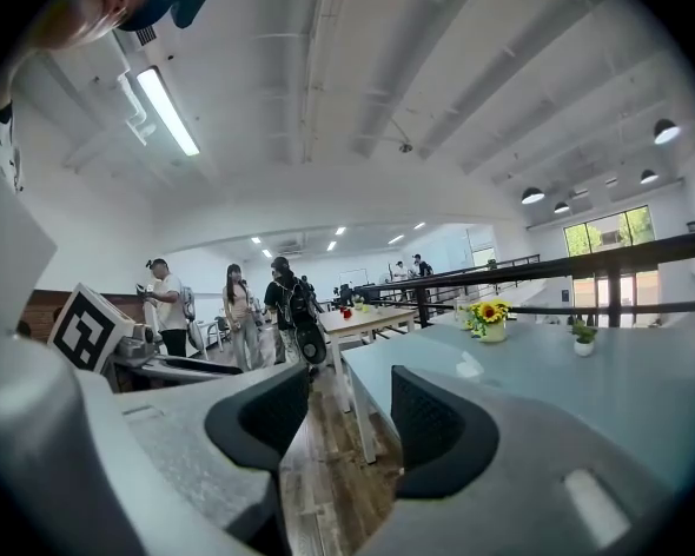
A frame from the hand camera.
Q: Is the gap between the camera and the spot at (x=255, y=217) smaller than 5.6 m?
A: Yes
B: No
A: A
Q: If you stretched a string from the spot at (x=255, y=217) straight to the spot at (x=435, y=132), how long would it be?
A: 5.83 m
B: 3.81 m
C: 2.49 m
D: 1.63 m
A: B
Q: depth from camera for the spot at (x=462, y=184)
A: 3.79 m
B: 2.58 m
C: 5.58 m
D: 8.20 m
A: A
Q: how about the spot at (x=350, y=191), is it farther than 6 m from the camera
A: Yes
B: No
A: B
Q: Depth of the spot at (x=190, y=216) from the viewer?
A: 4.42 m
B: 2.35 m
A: B
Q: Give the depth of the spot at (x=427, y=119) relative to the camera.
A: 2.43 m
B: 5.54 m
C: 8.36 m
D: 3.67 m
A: A
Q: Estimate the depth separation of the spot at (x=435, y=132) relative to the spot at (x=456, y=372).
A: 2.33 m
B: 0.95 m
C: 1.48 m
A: A
